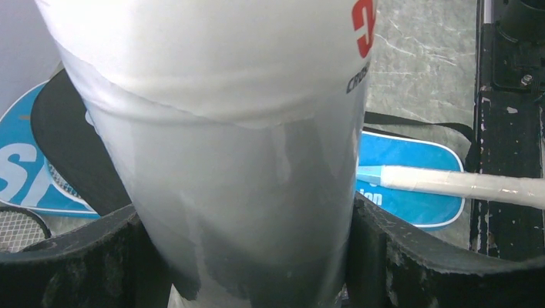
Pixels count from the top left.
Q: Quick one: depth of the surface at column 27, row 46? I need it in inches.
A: Estimated at 22.6 in.
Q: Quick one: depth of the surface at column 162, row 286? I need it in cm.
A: The camera is 11.1 cm from the surface at column 162, row 286.
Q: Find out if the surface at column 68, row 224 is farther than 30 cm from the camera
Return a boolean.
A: true
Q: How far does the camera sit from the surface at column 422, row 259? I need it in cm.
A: Looks like 6.5 cm.
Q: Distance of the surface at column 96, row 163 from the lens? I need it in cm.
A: About 46.3 cm.
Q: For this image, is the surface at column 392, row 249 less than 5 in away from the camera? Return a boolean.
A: true
